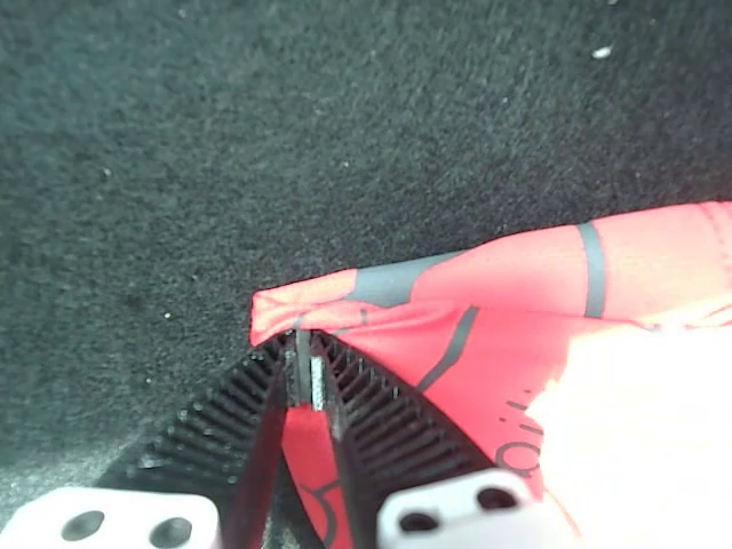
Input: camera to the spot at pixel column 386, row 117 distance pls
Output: 11.1 cm.
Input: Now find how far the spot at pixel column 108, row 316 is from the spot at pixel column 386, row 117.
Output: 7.7 cm.
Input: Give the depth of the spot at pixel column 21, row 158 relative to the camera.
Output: 10.5 cm.
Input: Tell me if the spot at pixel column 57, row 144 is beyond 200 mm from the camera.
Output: No.
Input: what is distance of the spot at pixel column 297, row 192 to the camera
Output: 11.3 cm.
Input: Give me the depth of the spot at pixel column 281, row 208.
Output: 11.4 cm.
